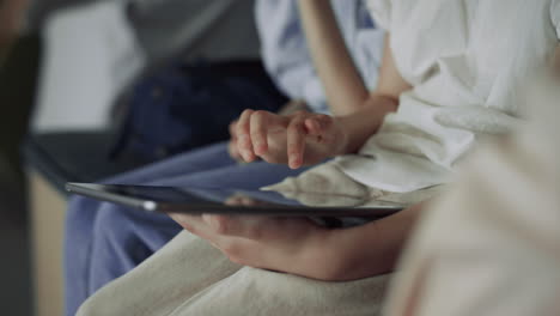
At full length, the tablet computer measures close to 0.250 m.
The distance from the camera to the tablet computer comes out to 0.686 m.
